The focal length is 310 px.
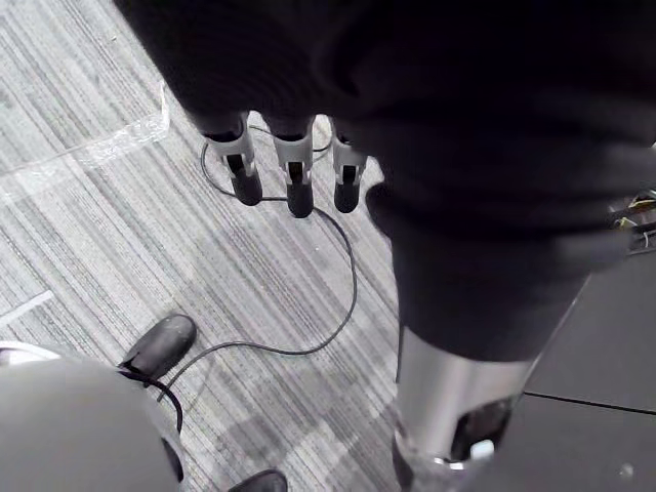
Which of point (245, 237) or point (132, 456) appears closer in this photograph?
point (132, 456)

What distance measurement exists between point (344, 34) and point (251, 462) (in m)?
0.67

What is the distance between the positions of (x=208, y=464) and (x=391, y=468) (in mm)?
374

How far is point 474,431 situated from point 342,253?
0.67 m

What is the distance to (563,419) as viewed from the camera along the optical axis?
416mm

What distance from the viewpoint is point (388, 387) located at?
70.2 cm

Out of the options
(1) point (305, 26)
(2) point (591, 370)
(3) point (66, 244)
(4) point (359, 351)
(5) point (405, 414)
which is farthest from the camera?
(4) point (359, 351)

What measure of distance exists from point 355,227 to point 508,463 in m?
0.52

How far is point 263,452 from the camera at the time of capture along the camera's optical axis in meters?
0.57

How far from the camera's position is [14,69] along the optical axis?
53.5cm

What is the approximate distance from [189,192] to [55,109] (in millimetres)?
262

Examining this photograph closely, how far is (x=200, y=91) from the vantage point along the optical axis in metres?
0.07

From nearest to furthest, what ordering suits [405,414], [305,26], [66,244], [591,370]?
[305,26] → [405,414] → [591,370] → [66,244]

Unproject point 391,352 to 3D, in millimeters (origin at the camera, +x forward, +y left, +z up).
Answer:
(723, -126, -221)

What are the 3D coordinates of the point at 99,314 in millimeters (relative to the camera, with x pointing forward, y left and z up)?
(525, 402, -96)

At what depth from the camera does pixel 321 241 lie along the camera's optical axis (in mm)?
713

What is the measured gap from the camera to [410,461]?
6.9cm

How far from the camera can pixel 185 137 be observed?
0.63 m

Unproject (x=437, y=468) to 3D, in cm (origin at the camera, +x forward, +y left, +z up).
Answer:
(6.5, -2.1, -4.4)

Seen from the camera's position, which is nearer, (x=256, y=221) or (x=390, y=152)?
(x=390, y=152)

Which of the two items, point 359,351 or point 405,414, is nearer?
point 405,414

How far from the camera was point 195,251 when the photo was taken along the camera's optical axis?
60.0cm

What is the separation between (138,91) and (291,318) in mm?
544
